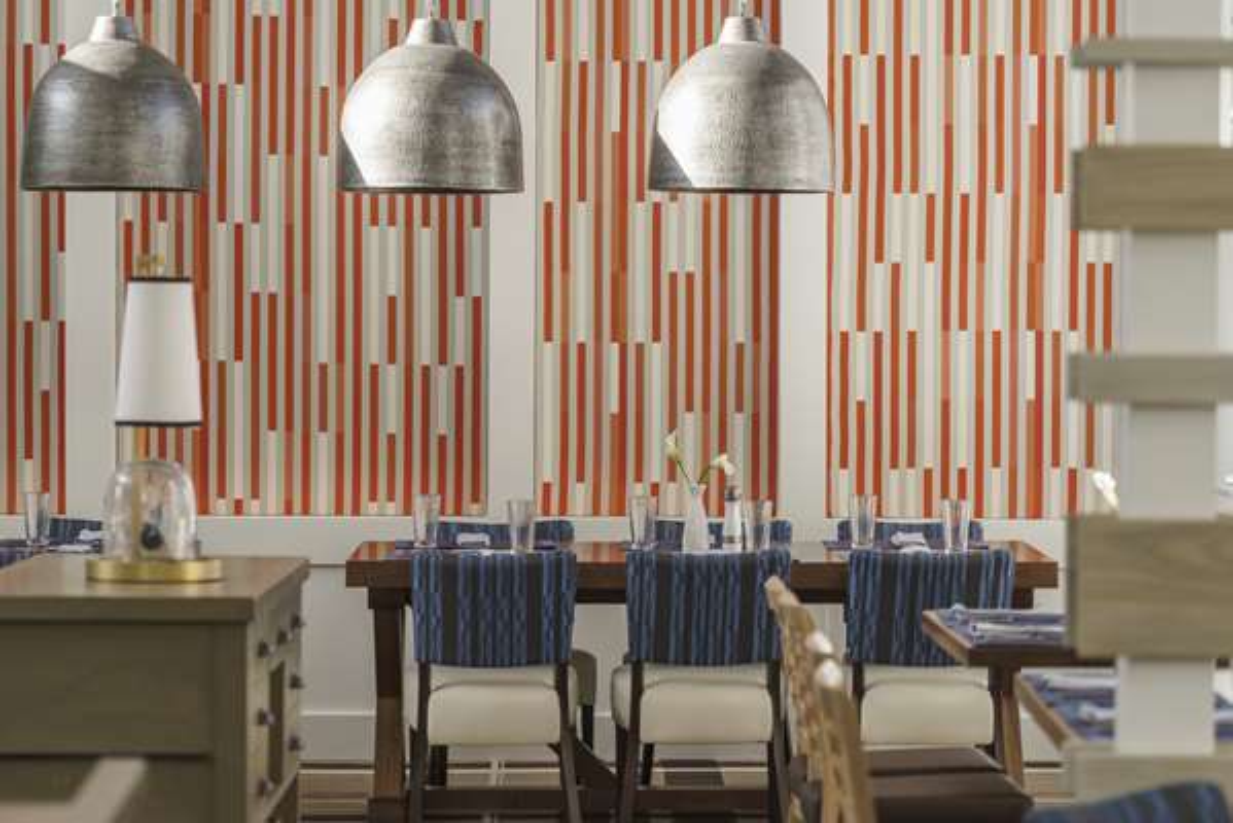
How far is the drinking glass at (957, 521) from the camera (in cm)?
1180.0
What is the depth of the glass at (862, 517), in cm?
1215.0
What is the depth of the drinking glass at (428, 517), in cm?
1215.0
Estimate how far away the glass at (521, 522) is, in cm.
1180.0
